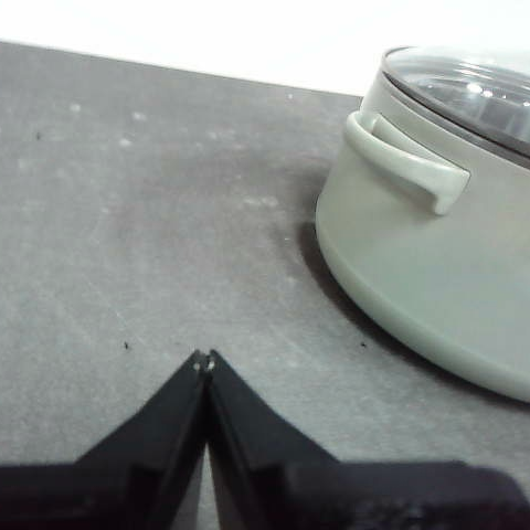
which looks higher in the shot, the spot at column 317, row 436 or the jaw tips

the jaw tips

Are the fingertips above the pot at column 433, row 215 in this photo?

no

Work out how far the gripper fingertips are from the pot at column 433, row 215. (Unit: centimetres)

17.5 centimeters

